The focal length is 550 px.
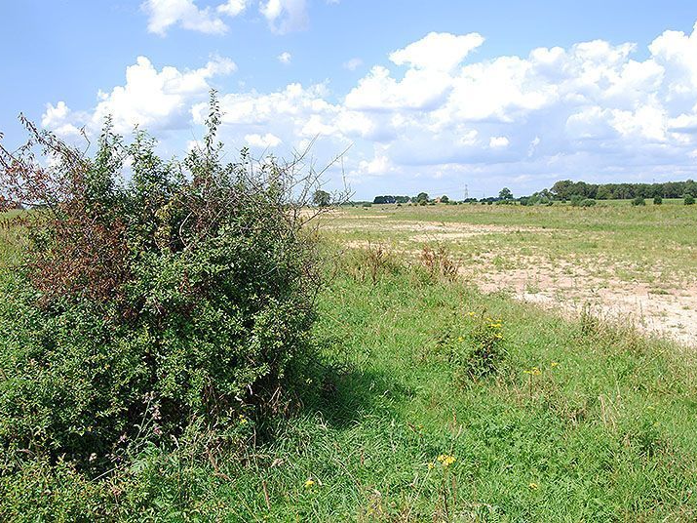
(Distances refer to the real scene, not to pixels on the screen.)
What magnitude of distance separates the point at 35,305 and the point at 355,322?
478 cm

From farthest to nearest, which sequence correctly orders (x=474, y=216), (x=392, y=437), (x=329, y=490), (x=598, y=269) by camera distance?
(x=474, y=216) → (x=598, y=269) → (x=392, y=437) → (x=329, y=490)

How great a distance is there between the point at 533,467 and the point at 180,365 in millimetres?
2661

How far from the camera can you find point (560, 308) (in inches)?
400

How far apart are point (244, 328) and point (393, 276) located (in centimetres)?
731

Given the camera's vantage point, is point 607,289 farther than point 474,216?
No

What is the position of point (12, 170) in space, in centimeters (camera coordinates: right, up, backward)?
(-240, 65, -401)

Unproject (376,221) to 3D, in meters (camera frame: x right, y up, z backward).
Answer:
(2.65, 3.77, -51.41)

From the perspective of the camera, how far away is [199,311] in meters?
3.94

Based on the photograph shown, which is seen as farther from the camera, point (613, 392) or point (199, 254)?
point (613, 392)

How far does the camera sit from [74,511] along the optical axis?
10.1ft

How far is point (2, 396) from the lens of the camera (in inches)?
138

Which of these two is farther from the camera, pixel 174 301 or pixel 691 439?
pixel 691 439

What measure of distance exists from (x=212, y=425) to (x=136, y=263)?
49.2 inches

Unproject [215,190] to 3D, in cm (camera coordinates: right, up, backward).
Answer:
(-102, 54, -428)

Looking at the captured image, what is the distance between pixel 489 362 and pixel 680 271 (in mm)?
12631

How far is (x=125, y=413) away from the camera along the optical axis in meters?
3.86

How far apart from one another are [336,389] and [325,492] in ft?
5.16

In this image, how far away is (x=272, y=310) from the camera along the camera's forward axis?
13.5ft

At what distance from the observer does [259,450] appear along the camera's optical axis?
401 cm

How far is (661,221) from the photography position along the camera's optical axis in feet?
123

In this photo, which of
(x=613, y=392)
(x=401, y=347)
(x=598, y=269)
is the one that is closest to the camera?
(x=613, y=392)

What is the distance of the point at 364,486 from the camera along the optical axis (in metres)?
3.60
